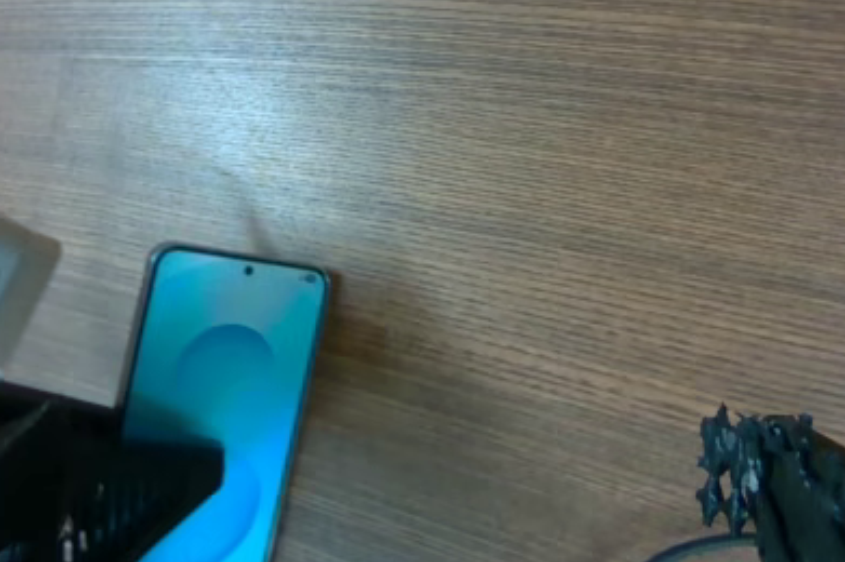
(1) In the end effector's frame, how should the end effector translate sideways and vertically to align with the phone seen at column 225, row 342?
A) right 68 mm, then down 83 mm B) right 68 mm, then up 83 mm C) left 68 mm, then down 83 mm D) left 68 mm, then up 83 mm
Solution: C) left 68 mm, then down 83 mm
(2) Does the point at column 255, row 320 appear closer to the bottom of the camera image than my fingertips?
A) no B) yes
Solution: A) no
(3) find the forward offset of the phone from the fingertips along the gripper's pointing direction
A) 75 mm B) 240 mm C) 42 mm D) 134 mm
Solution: D) 134 mm
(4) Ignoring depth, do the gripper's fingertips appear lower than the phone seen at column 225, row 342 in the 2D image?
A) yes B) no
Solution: A) yes
